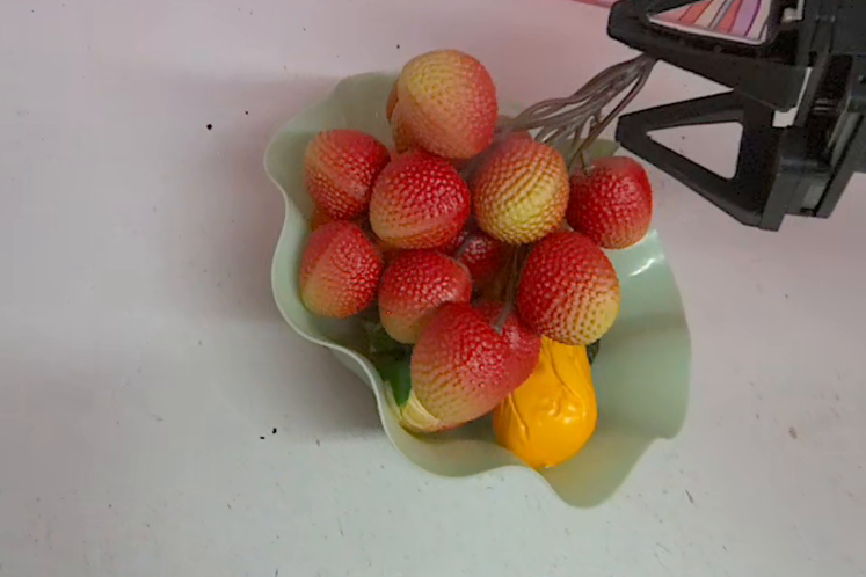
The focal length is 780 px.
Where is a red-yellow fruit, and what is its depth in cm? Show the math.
Pixel: (566, 296)
Edge pixels: (546, 337), (594, 242)
Size in the image = √((594 - 546)² + (337 - 242)²) = 106 px
True size ≈ 4.0 cm
Distance from the camera = focal length × true size / size in the image = 780 × 4.0 / 106 = 29.4 cm
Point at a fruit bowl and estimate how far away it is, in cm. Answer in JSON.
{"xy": [643, 358], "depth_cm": 38.1}
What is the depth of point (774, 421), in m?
0.48
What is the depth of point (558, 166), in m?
0.32
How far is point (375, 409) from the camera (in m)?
0.37
